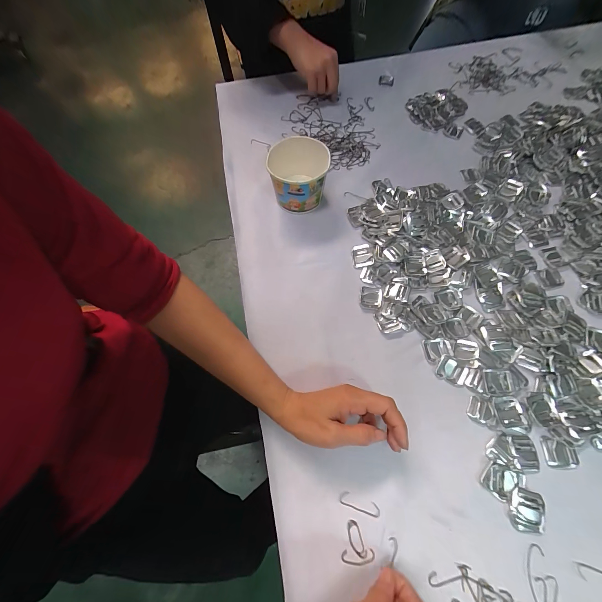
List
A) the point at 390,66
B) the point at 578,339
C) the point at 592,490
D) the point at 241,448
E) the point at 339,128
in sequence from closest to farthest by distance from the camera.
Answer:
the point at 592,490 < the point at 578,339 < the point at 339,128 < the point at 390,66 < the point at 241,448

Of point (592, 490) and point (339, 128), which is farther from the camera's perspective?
point (339, 128)

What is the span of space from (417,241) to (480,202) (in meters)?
0.130

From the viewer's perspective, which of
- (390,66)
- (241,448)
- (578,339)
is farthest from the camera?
(241,448)

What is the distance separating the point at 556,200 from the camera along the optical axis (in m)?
0.440

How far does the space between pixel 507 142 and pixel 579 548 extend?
58.5 centimetres

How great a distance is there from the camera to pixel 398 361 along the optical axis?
1.144ft

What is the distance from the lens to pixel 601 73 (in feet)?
1.871

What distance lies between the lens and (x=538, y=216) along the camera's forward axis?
426 millimetres

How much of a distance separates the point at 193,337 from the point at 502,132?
64.2cm

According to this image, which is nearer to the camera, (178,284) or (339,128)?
(178,284)

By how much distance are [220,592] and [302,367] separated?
3.602 feet

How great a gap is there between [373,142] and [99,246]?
0.489m

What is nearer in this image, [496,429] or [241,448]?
[496,429]

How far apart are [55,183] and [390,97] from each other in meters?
0.636

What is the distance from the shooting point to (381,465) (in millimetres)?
302

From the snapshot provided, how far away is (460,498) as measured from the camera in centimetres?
28.9

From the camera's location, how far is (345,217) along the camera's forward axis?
0.440 metres

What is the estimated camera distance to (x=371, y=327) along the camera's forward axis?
366mm

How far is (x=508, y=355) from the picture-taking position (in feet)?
1.120

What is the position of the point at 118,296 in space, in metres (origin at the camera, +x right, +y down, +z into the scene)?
(-0.189, -0.005, 0.278)

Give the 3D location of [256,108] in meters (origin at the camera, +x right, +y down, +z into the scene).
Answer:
(-0.098, -0.421, 0.587)

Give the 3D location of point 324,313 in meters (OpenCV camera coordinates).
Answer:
(0.033, 0.018, 0.381)
